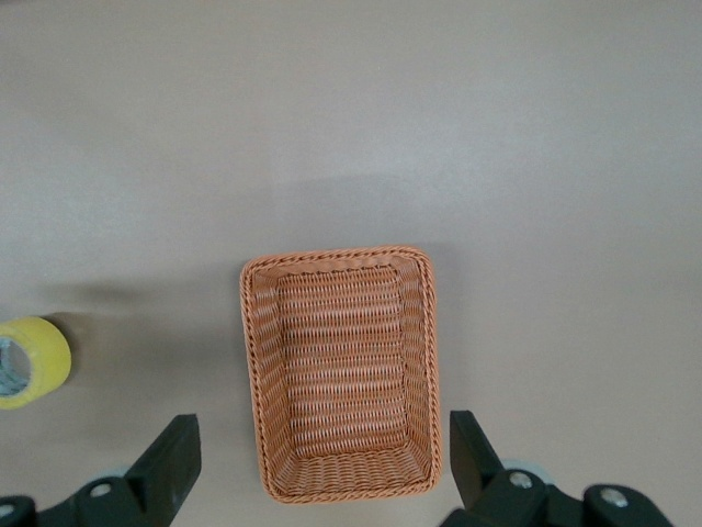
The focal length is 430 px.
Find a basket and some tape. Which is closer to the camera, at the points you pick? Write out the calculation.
Basket: at (340, 323), depth ≈ 59.4 cm
Tape: at (35, 351), depth ≈ 53.1 cm
Depths: 53.1 < 59.4
Answer: tape
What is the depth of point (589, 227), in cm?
58.4
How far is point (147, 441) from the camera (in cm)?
61.8
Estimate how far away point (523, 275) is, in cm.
59.2
